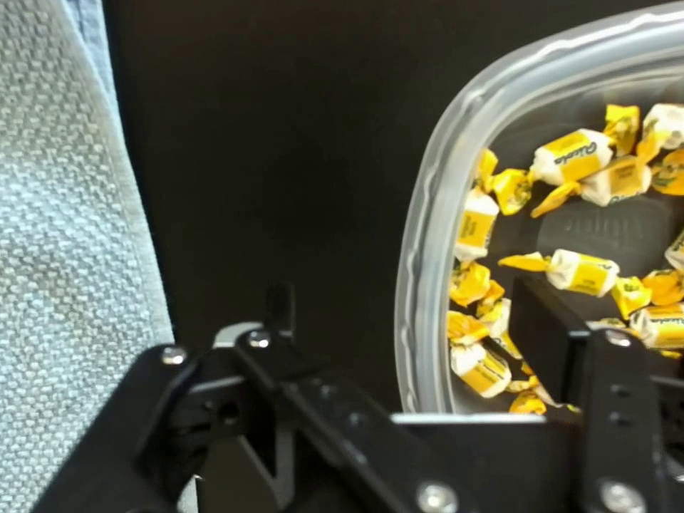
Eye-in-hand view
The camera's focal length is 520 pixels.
**Question:** Judging by the image, how wide do you think the candy at column 575, row 155 is in centimetres? Just the number.
**Answer:** 1.6

